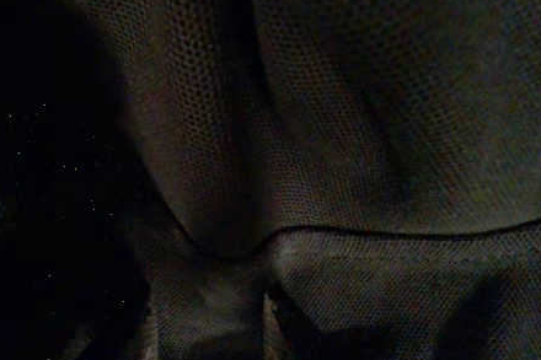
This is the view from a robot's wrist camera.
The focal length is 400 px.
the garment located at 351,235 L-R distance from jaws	Right: 3.1 cm.
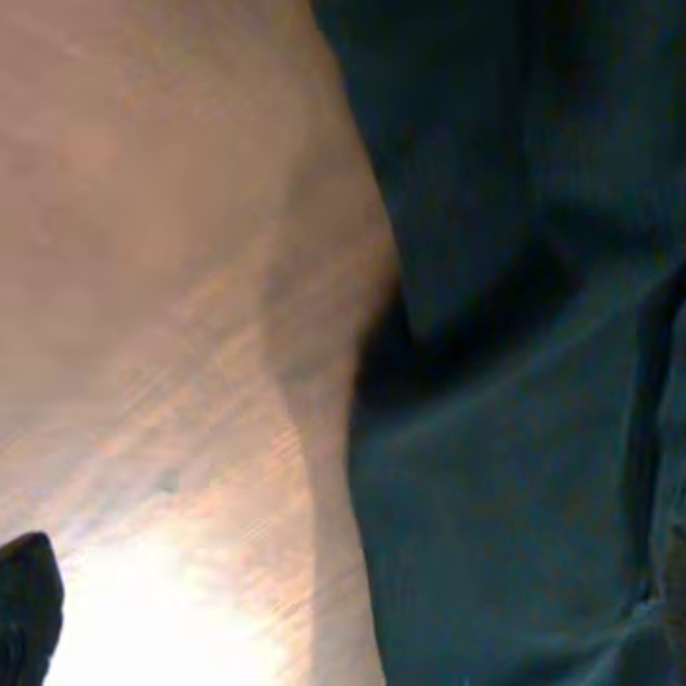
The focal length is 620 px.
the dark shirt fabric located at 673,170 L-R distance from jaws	Right: 8.5 cm.
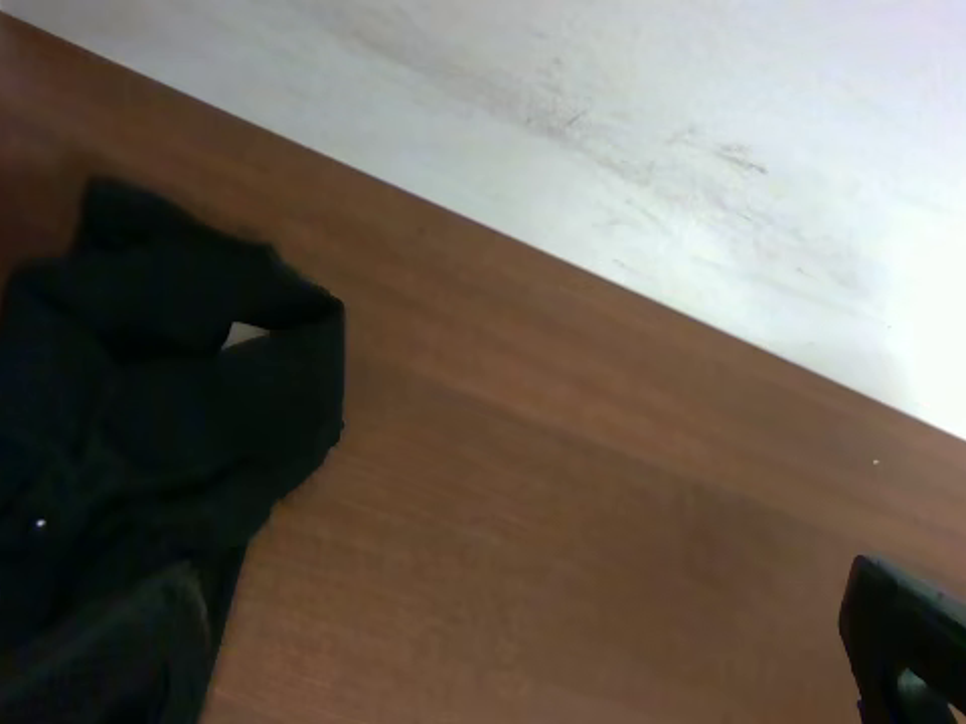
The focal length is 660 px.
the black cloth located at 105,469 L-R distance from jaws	Left: 21.5 cm.
